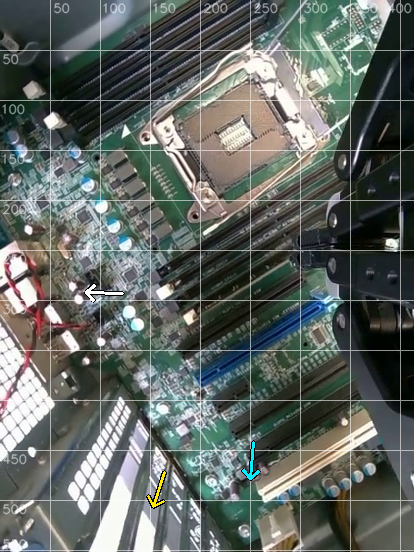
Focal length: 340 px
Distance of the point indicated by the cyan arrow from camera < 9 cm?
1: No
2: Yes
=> 1
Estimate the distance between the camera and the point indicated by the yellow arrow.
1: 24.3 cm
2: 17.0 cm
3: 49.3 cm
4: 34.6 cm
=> 2
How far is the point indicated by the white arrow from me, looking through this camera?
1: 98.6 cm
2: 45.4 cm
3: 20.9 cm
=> 3
